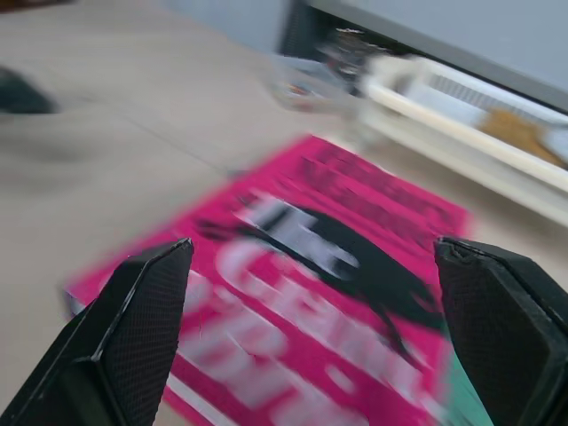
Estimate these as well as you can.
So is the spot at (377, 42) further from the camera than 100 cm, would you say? Nope.
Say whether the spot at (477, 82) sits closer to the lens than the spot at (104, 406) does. Nope.
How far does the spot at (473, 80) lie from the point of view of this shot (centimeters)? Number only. 52.7
